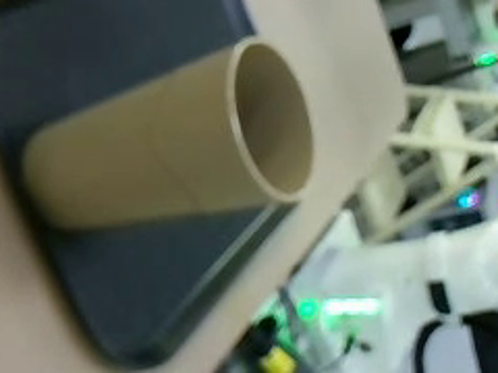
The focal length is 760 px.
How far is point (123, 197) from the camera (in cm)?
39.8
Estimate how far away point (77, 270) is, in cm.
45.5
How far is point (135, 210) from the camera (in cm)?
40.4
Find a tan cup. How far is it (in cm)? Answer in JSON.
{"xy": [206, 139], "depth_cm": 35.5}
